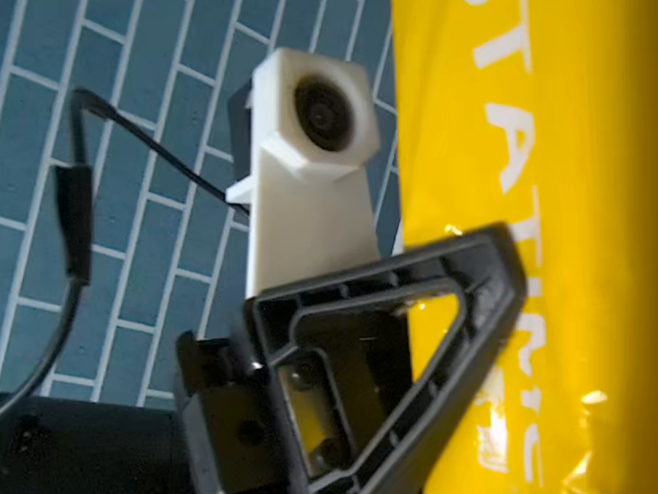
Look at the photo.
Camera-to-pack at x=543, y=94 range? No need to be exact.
9 centimetres
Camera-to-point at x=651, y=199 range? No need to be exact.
8 centimetres
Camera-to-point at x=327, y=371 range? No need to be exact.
14 centimetres
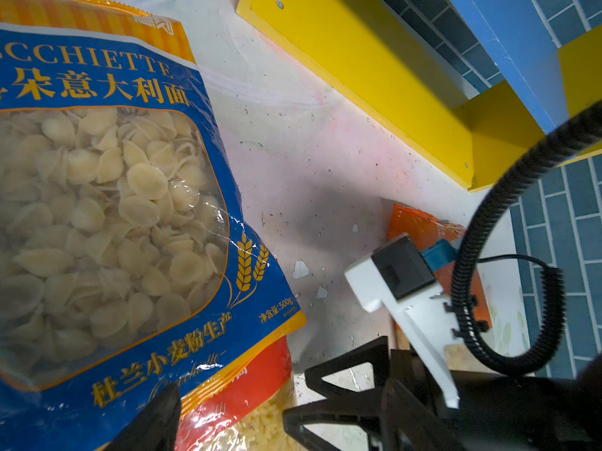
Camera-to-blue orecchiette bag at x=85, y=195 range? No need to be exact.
13 centimetres
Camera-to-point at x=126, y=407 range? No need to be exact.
11 centimetres
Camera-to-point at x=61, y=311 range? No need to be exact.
11 centimetres
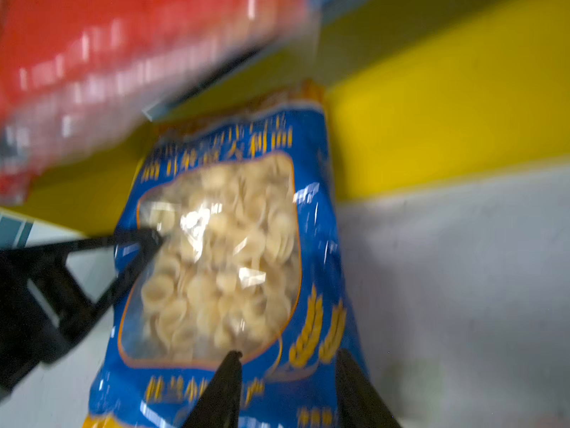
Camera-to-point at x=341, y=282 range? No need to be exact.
14 centimetres
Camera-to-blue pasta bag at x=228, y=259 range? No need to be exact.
16 centimetres
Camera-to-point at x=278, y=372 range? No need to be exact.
13 centimetres
